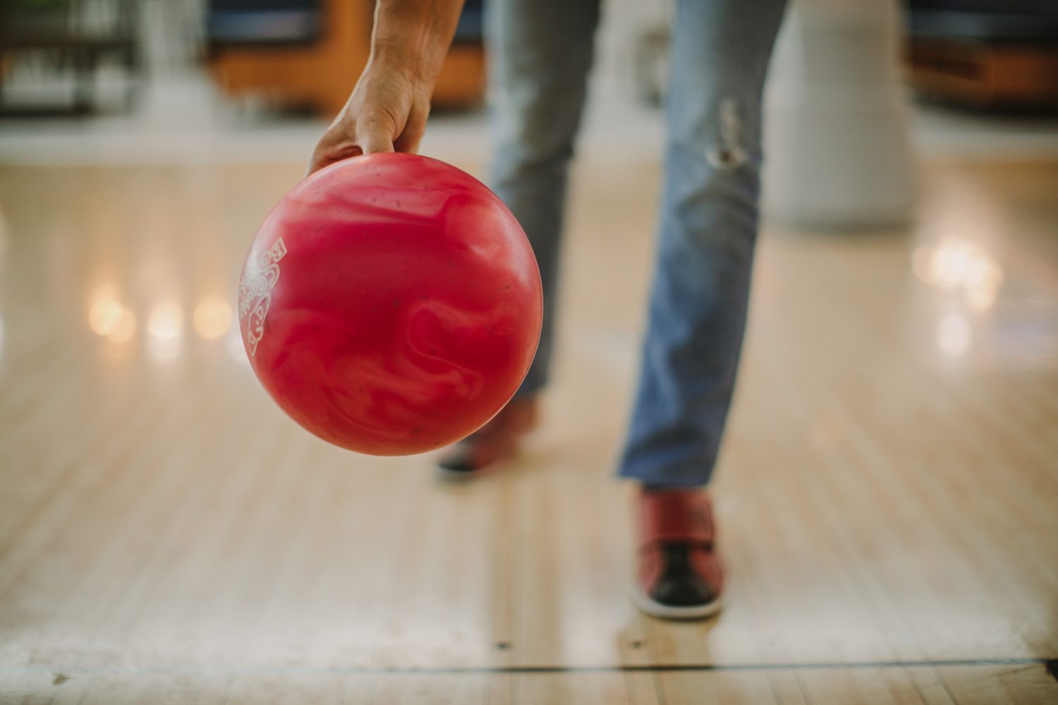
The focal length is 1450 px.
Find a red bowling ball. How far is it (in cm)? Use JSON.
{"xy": [389, 304], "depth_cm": 119.0}
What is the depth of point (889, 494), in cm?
172.1
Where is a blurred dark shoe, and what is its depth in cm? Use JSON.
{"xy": [677, 556], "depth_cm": 151.4}
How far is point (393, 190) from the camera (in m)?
1.22
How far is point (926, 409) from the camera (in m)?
1.97
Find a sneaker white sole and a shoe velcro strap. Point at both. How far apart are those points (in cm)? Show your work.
Sneaker white sole: at (674, 611), depth ~ 147.9 cm
Shoe velcro strap: at (675, 518), depth ~ 153.5 cm
Offset across the image ~ 8.9 cm
Depth offset = 153.5 - 147.9 = 5.6 cm
Straight-line distance = sqrt(offset across the image**2 + depth offset**2) = sqrt(8.9**2 + 5.6**2) = 10.5 cm
